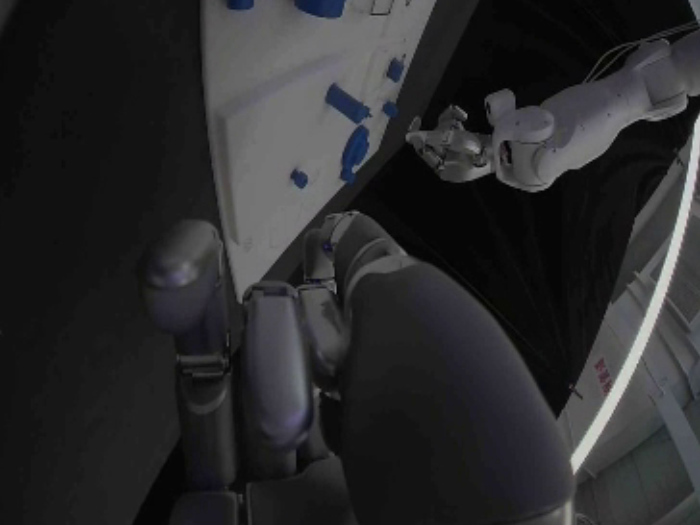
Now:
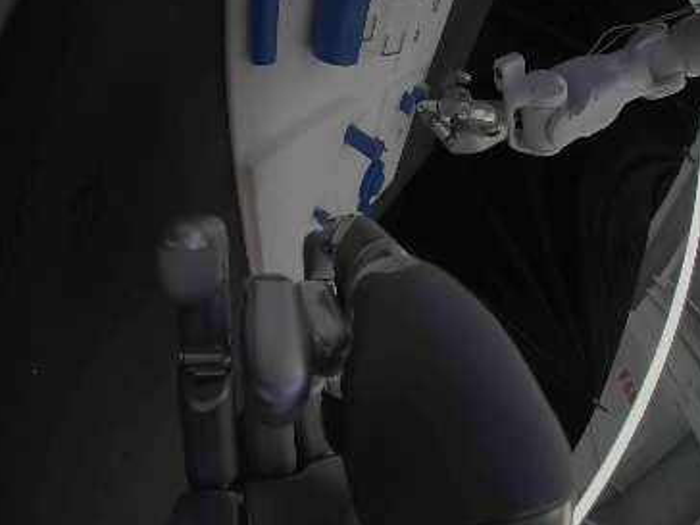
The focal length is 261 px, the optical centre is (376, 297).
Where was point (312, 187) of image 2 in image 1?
[290, 146]
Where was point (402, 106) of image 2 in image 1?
[390, 73]
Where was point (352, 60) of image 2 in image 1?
[337, 13]
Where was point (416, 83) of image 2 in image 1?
[405, 51]
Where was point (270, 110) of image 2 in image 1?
[246, 60]
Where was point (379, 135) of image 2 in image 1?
[364, 100]
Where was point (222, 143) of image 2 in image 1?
[194, 92]
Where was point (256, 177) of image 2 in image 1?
[229, 129]
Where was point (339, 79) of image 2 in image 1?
[322, 35]
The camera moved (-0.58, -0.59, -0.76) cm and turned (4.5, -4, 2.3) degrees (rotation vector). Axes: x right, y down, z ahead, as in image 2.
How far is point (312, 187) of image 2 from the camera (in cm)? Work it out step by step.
Match in image 1: (290, 146)
Lens distortion: too large to triangulate
Estimated depth ≈ 22.3 cm
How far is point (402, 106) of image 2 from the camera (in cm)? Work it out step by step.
Match in image 1: (390, 73)
Lens distortion: too large to triangulate
Estimated depth ≈ 32.8 cm
